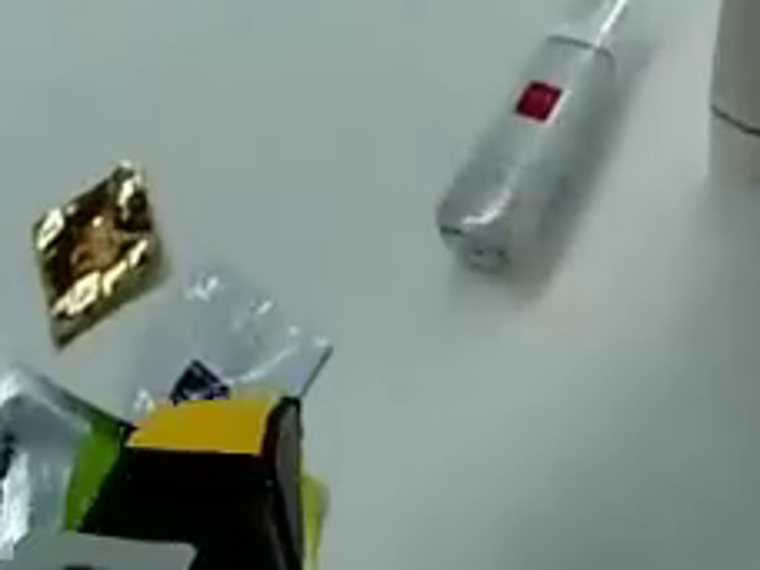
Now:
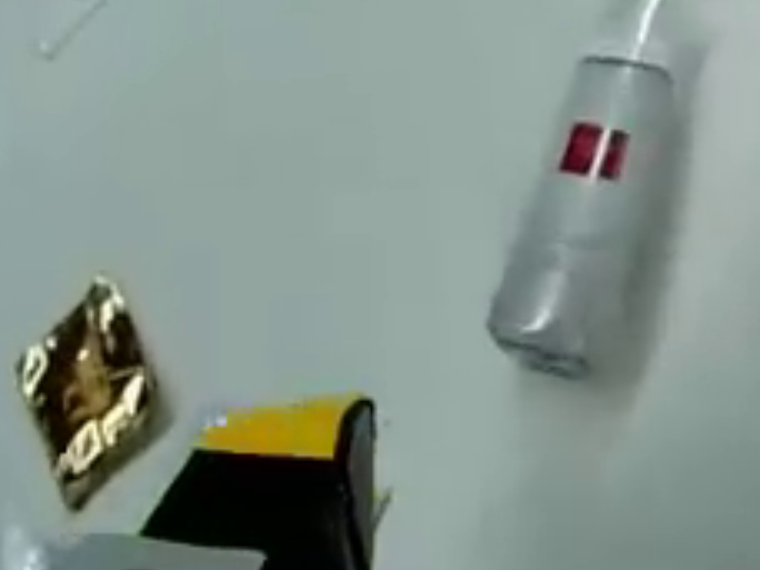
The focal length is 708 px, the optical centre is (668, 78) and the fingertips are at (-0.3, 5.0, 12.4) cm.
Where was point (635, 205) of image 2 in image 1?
[564, 148]
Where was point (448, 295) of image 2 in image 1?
[409, 202]
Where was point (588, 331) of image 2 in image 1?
[512, 235]
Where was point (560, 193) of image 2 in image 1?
[514, 129]
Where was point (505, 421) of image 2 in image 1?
[437, 299]
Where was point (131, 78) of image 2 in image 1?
[174, 12]
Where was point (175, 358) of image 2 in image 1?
[175, 230]
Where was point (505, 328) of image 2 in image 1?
[451, 219]
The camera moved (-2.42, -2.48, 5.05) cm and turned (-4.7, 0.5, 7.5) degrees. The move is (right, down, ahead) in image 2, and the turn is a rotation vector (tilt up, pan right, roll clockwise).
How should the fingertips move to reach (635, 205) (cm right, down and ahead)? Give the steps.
In image 1: (564, 148)
Lens distortion: small
Without the rotation = (564, 148) rotated by (4.7, -0.5, -7.5) degrees = (564, 103)
Disparity in y = 103 - 205 = -102 px
Pixels from centre = 103 - 78 = 25 px
Depth = (focal length × move down - pixels from centre × move ahead) / disparity = (708 × (-2.48) - 25 × 5.05) / (-102) = (-1755.84 - 126.25) / (-102) = -1882.09 / (-102) = 18.5 cm
Right of the camera = (x - centre x) × depth / focal length = (635 - 668) × 18.5 / 708 = -0.9 cm
Down from the camera = (y - centre y) × depth / focal length = (205 - 78) × 18.5 / 708 = 3.3 cm
Offset = (right, down, depth) - fingertips = (-0.9, 3.3, 18.5) - (-0.3, 5.0, 12.4) = (-0.6, -1.7, 6.1) cm
Between the fingers? no
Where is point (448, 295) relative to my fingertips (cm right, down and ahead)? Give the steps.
In image 1: (409, 202)
Lens distortion: large, but it has little effect on this depth
Without the rotation = (409, 202) rotated by (4.7, -0.5, -7.5) degrees = (420, 176)
Disparity in y = 176 - 295 = -119 px
Pixels from centre = 176 - 78 = 98 px
Depth = (focal length × move down - pixels from centre × move ahead) / disparity = (708 × (-2.48) - 98 × 5.05) / (-119) = (-1755.84 - 494.9) / (-119) = -2250.74 / (-119) = 18.9 cm
Right of the camera ≈ -6.3 cm
Down from the camera ≈ 6.2 cm
Offset = (right, down, depth) - fingertips = (-6.3, 6.2, 18.9) - (-0.3, 5.0, 12.4) = (-6.0, 1.2, 6.5) cm
Between the fingers? no
